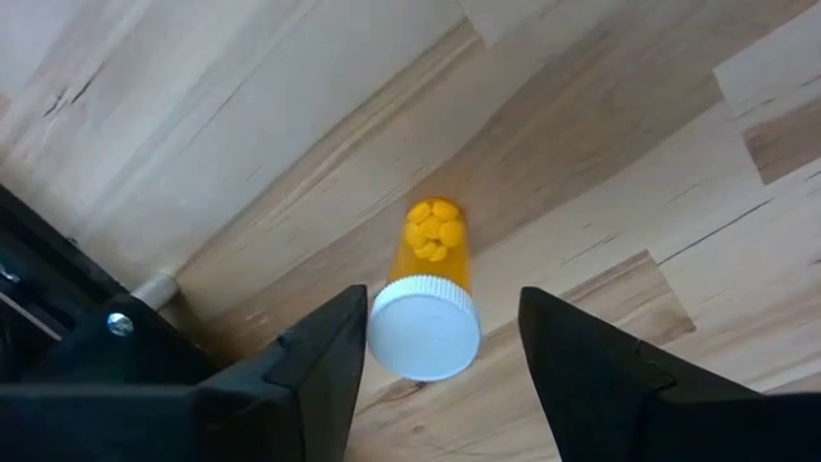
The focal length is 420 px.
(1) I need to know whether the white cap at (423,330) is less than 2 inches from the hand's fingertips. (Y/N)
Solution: Y.
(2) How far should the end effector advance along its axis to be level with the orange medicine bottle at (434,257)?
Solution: Approx. 1.2 centimetres.
